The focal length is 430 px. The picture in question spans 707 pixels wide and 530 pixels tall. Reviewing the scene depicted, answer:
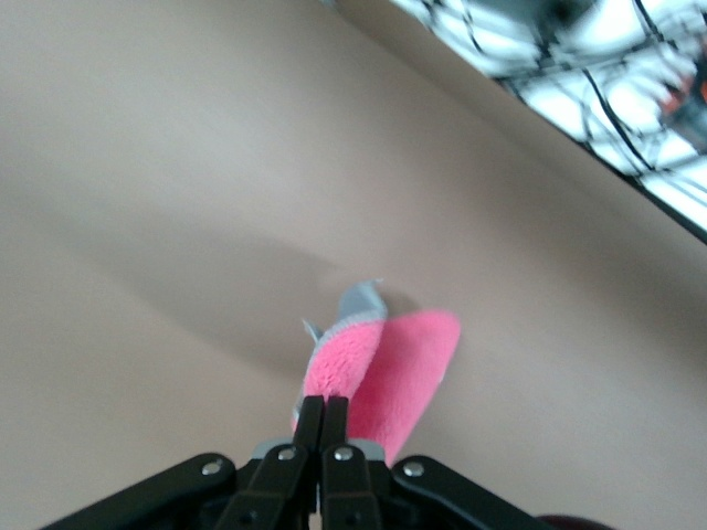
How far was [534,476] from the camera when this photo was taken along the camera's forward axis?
43.1 cm

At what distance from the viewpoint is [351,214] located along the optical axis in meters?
0.424

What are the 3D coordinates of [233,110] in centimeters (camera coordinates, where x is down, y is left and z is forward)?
(-15.3, 12.1, 41.9)

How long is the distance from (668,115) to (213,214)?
1.482 ft

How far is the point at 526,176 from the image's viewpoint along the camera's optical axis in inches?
17.13

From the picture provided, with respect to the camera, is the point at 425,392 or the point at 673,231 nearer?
the point at 425,392

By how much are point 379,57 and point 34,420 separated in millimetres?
485

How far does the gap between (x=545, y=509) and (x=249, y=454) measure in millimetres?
304

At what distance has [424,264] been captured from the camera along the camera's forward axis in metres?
0.428

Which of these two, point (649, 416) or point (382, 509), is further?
point (649, 416)

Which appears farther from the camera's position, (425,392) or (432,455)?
(432,455)

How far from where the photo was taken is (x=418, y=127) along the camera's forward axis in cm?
42.9

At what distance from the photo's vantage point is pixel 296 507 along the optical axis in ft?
0.352

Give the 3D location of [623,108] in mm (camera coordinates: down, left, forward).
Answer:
(-156, -264, 419)

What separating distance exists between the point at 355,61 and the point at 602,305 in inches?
13.98

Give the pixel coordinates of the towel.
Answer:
[404, 374]

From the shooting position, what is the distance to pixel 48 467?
401mm

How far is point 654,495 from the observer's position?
17.29 inches
